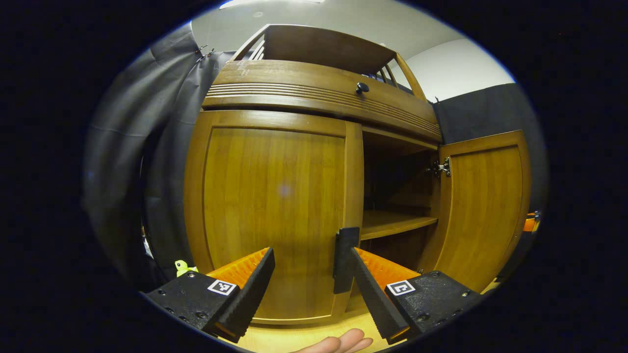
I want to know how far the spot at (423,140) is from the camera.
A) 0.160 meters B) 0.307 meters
B

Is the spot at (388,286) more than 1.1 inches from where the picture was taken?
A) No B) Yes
B

